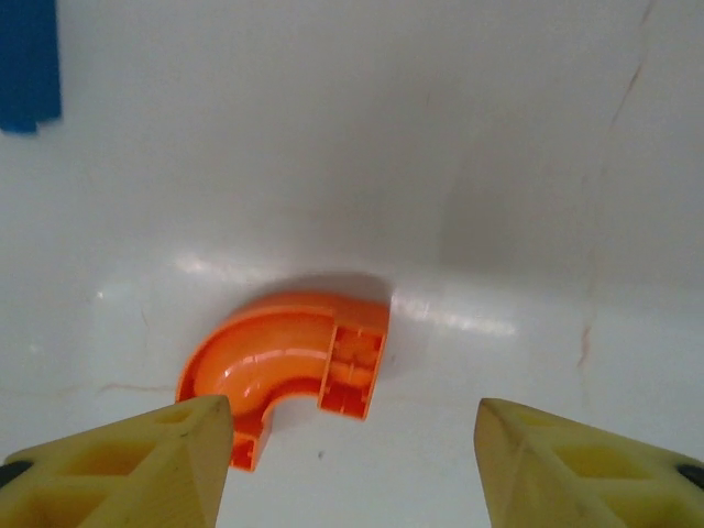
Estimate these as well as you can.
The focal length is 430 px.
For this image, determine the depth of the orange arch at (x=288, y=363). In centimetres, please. Its depth is about 13.4 centimetres.
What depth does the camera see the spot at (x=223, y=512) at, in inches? 6.9 inches from the camera.
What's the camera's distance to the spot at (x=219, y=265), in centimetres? I'd say 13.9 centimetres.
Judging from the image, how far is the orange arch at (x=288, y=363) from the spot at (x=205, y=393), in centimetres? My estimate is 3.4 centimetres.
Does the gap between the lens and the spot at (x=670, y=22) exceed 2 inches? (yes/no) yes
